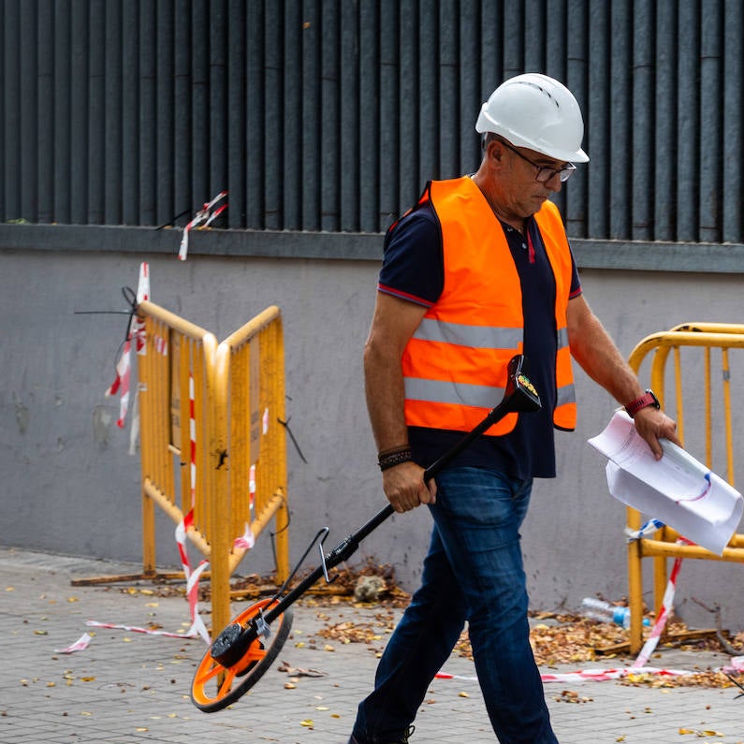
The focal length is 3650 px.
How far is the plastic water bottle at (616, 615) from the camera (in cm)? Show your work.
Endpoints: (580, 603), (651, 626)
Actual span ~ 33.8 cm
Span in the image = sqrt((651 - 580)**2 + (626 - 603)**2) = 75 px
Depth = focal length * actual span / span in the image = 3650 * 33.8 / 75 = 1644.9 cm
